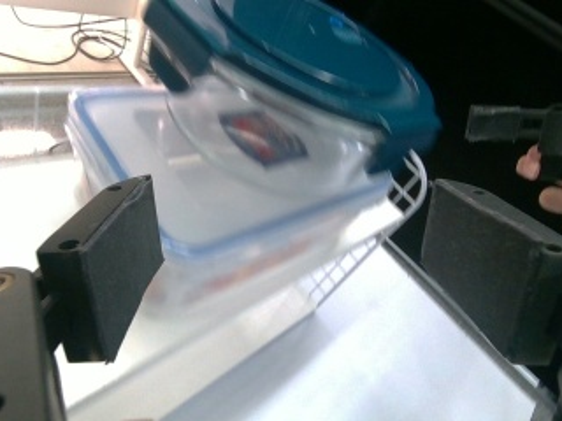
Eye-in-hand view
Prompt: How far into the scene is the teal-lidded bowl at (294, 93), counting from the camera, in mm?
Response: 167 millimeters

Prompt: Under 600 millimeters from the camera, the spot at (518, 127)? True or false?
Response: True

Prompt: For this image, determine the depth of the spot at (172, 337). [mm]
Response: 196 millimeters

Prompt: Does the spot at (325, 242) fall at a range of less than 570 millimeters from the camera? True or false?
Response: True

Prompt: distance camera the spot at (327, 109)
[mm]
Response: 172 millimeters

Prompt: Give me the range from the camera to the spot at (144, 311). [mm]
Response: 199 millimeters

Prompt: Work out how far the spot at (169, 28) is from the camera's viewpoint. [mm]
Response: 169 millimeters

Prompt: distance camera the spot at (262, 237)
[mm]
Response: 199 millimeters

